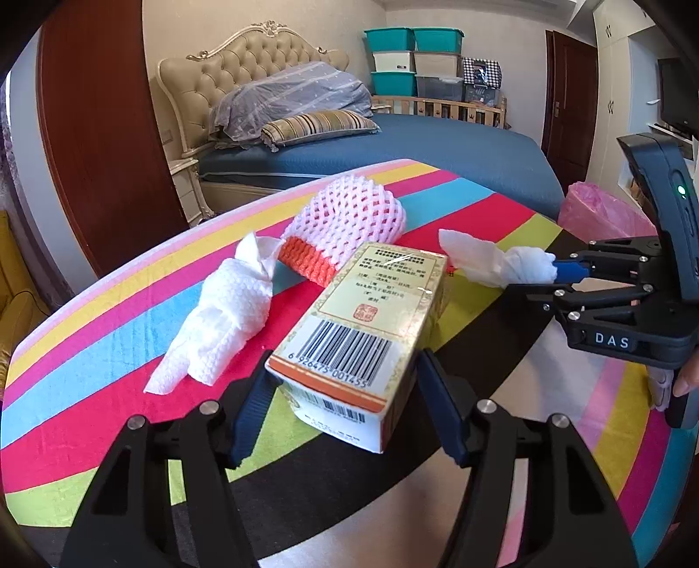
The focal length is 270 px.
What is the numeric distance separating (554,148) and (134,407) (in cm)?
392.4

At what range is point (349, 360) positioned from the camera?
9.6cm

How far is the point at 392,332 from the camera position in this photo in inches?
4.10

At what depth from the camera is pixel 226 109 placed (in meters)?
1.13

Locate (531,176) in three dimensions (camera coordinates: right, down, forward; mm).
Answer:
(656, -401, 747)

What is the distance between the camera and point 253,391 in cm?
8.3

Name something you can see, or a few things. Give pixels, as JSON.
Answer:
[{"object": "striped cloth", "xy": [109, 393]}, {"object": "pink foam net", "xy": [350, 223]}]

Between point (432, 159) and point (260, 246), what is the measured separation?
0.86m

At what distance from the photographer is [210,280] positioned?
157 millimetres

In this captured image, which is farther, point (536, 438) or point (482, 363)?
point (482, 363)

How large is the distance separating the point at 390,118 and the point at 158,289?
6.413 feet

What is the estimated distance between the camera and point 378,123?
4.764 feet

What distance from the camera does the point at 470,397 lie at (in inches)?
3.07

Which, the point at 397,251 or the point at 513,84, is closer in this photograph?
the point at 397,251

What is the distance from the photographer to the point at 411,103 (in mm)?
2570

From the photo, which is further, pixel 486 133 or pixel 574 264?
pixel 486 133

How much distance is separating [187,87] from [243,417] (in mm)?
1878

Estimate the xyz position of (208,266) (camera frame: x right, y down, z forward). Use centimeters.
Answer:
(-13.6, -2.1, 23.7)
